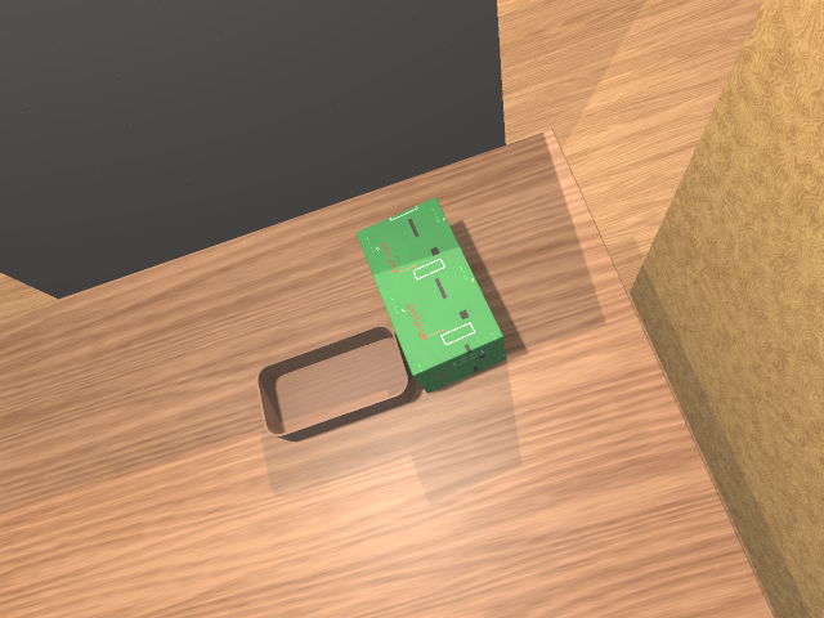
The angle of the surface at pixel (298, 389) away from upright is 90 degrees.
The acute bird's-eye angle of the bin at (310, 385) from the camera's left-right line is 17 degrees.
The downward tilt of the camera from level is 67 degrees.
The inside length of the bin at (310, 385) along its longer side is 0.182m.
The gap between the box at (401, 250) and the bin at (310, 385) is 0.006m.
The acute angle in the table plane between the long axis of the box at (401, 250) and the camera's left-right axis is 69 degrees.
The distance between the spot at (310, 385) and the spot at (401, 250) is 0.222m.
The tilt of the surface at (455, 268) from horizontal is 0 degrees.
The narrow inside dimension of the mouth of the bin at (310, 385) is 0.089m.
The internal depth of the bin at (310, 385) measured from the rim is 0.048m.
